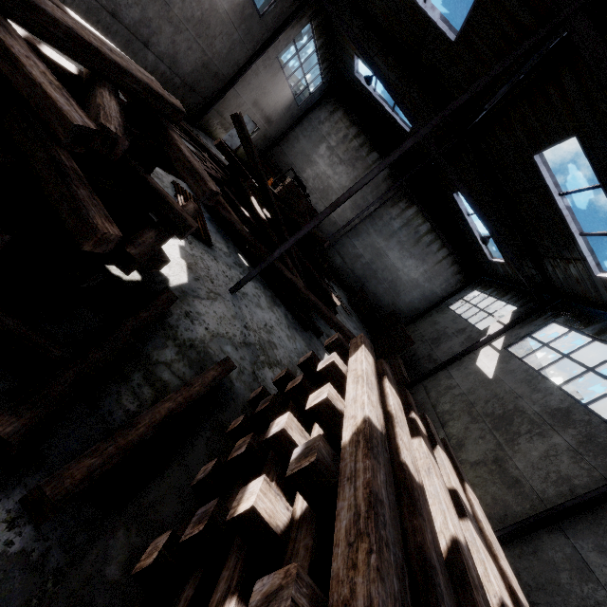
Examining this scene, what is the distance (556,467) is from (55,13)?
447 inches

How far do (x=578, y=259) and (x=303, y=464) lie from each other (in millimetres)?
12796

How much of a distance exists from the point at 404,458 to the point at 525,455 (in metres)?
8.20

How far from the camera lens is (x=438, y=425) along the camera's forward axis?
440 inches

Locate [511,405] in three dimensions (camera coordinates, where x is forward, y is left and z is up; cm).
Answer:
(972, -667, -326)

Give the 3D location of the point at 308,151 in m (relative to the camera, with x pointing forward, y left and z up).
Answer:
(20.80, -0.36, 10.43)

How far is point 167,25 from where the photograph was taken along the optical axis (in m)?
9.36

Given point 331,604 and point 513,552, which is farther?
point 513,552

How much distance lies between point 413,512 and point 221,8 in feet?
46.6

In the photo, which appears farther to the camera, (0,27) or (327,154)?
(327,154)

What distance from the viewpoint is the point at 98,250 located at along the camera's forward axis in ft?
8.21

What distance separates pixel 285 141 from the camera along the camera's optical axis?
20922mm

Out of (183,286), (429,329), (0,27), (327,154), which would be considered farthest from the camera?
(327,154)

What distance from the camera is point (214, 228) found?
8.10 meters

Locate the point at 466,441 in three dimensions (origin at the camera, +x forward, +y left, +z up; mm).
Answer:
(9703, -5200, -4412)

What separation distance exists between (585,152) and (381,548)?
1042 centimetres

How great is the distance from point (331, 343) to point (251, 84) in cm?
1534

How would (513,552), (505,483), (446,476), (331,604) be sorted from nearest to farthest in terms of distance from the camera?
1. (331,604)
2. (446,476)
3. (513,552)
4. (505,483)

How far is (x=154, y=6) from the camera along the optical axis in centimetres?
866

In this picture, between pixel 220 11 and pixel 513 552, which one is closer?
pixel 513 552

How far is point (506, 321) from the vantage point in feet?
45.7

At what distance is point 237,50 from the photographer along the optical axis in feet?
39.5

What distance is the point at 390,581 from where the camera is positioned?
1.18 metres
